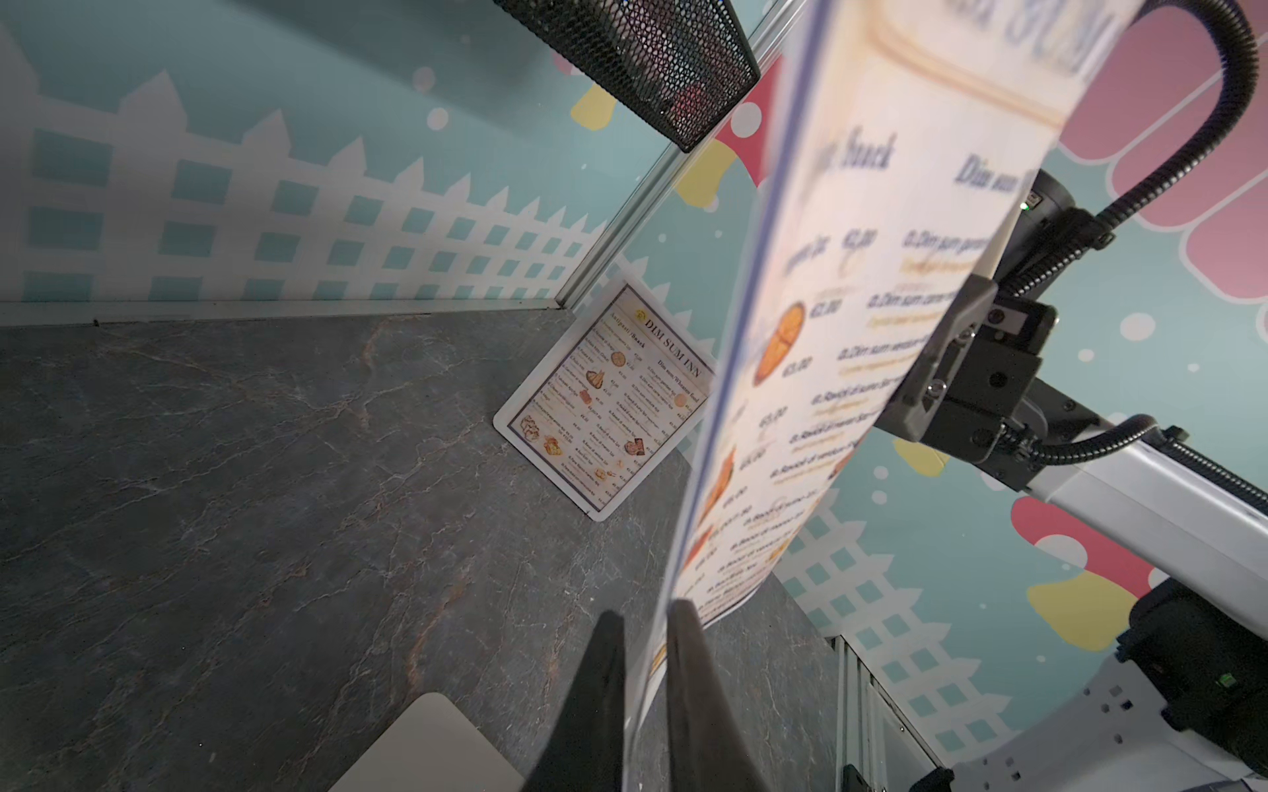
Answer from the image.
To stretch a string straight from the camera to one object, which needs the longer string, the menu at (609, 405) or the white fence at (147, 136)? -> The menu
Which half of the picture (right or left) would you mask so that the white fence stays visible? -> Right
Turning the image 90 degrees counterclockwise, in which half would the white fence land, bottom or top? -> Bottom
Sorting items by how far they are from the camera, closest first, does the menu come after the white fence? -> Yes
